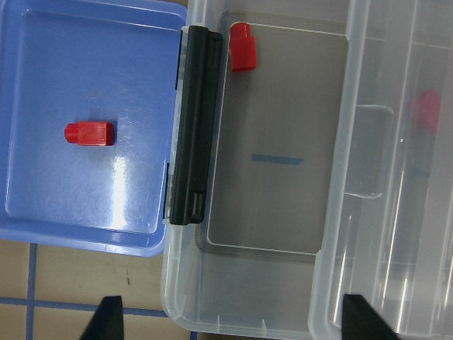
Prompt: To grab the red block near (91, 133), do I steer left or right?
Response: Left

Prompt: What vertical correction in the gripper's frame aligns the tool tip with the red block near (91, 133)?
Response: Up 7.2 centimetres

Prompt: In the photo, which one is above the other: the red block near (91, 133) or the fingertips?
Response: The red block near (91, 133)

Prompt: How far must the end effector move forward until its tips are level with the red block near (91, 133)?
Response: 31.2 centimetres

